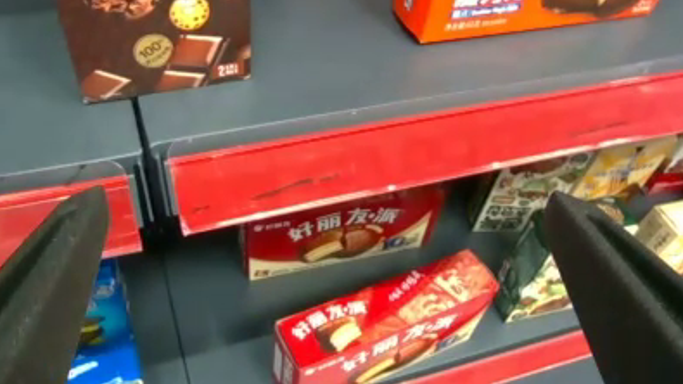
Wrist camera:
the red box seen at (351, 339) measured length: 25.5 cm.
